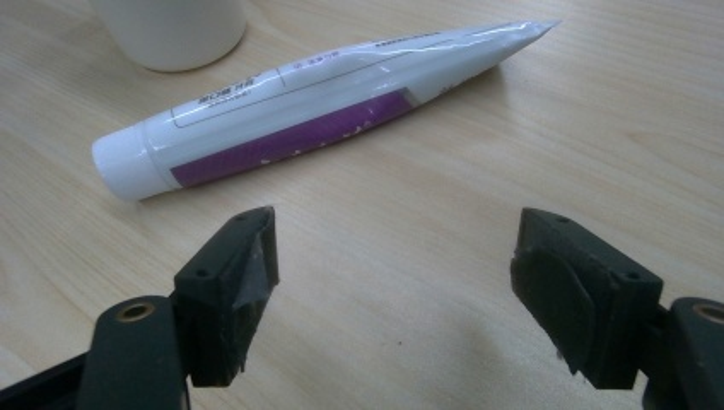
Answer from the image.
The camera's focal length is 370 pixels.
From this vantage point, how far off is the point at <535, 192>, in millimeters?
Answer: 152 millimetres.
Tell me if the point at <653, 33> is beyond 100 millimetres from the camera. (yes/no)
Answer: Yes.
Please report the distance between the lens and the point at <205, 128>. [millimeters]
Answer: 141 millimetres.
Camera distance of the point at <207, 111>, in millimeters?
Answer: 142 millimetres.
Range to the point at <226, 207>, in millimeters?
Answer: 153 millimetres.
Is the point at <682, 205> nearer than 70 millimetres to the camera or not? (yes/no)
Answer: No.
